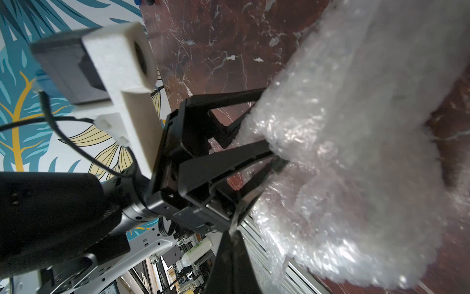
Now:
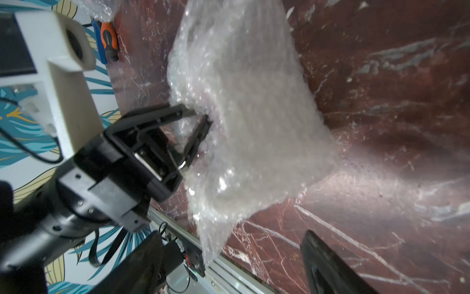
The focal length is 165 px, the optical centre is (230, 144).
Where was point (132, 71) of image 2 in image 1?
[172, 22]
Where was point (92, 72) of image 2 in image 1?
[125, 13]
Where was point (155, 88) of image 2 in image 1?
[200, 51]
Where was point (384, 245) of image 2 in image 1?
out of view
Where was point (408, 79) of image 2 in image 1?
out of view
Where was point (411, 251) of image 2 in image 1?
out of view
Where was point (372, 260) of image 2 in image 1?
out of view
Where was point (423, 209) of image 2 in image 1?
out of view
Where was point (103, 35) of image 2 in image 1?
out of view
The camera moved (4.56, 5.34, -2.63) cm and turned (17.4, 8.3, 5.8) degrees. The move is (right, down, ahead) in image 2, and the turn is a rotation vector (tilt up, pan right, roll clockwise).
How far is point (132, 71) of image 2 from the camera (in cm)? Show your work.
In image 1: (172, 22)
Lens distortion: small, but non-square pixels can throw off triangulation
Depth ≈ 39.8 cm
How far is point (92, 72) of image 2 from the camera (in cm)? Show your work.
In image 1: (125, 13)
Lens distortion: small, but non-square pixels can throw off triangulation
Depth ≈ 58.0 cm
